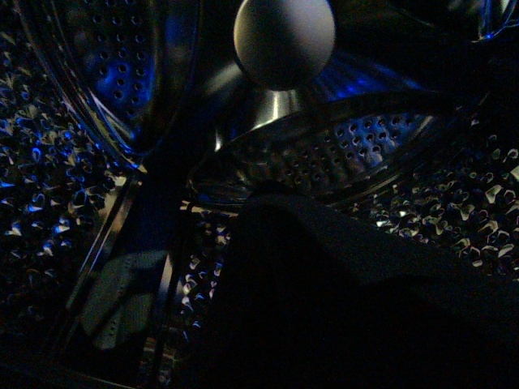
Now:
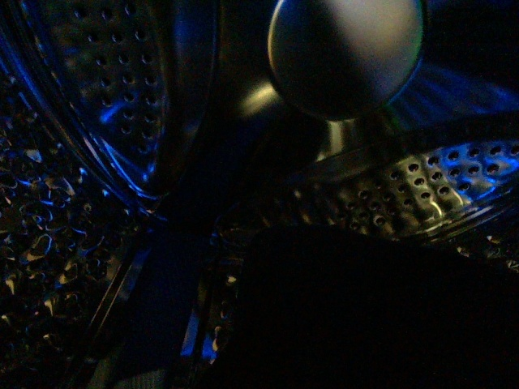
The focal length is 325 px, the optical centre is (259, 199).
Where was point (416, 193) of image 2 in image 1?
[343, 153]
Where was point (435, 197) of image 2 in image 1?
[357, 157]
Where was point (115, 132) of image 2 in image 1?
[109, 97]
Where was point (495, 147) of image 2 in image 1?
[396, 118]
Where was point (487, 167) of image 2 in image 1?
[392, 133]
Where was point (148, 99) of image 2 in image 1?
[138, 70]
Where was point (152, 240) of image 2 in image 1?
[137, 187]
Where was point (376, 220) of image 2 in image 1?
[315, 175]
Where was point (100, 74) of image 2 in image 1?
[99, 48]
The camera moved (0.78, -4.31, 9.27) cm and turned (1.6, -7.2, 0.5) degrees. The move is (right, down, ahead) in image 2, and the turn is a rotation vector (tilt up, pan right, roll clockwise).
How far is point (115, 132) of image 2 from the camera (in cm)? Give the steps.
In image 1: (109, 97)
Lens distortion: small
Corrected for the turn = (109, 97) rotated by (-1.6, 7.2, -0.5) degrees = (156, 113)
Disparity in x = 156 − 115 = 41 px
Pixels from centre = 156 − 259 = -103 px
Depth = (focal length × move right − pixels from centre × move ahead) / disparity = (325 × 0.78 − (-103) × 9.27) / 41 = (253.5 − (-954.81)) / 41 = 1208.31 / 41 = 29.5 cm
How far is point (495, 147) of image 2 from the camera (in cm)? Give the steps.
In image 1: (396, 118)
Lens distortion: small
Corrected for the turn = (396, 118) rotated by (-1.6, 7.2, -0.5) degrees = (445, 121)
Disparity in x = 445 − 495 = -50 px
Pixels from centre = 445 − 259 = 186 px
Depth = (focal length × move right − pixels from centre × move ahead) / disparity = (325 × 0.78 − 186 × 9.27) / (-50) = (253.5 − 1724.22) / (-50) = -1470.72 / (-50) = 29.4 cm
